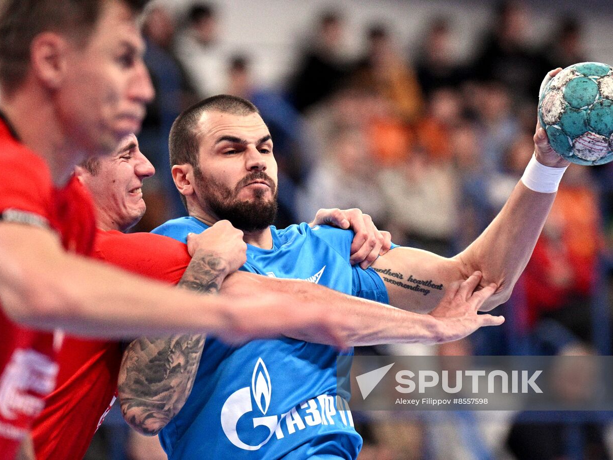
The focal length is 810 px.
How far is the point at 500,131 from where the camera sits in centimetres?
1049

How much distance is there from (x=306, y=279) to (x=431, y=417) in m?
3.47

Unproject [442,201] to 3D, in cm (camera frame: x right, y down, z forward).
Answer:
(154, -32, 918)

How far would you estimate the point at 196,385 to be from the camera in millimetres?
3528

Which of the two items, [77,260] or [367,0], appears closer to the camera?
[77,260]

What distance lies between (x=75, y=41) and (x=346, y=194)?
6347 millimetres

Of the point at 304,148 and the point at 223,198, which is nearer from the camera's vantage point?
the point at 223,198

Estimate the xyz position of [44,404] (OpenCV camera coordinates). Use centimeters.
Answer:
(-97, 64, 299)

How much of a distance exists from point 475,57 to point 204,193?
28.0 ft

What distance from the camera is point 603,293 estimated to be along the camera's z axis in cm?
776

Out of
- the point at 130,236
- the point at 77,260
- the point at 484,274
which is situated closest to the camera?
the point at 77,260

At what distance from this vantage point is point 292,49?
11595 millimetres

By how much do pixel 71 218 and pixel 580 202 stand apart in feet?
24.6

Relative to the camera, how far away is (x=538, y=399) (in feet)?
23.4

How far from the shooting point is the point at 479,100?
35.8 ft

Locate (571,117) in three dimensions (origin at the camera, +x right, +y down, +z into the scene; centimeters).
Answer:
(121, -51, 368)

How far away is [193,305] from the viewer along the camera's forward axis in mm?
1899

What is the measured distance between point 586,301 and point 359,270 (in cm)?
464

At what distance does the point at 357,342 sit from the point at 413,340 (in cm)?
23

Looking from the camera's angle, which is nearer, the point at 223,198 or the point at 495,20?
the point at 223,198

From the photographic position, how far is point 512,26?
11459 mm

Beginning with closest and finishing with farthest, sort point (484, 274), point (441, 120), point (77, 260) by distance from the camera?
point (77, 260), point (484, 274), point (441, 120)

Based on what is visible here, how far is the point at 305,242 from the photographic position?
4.02m
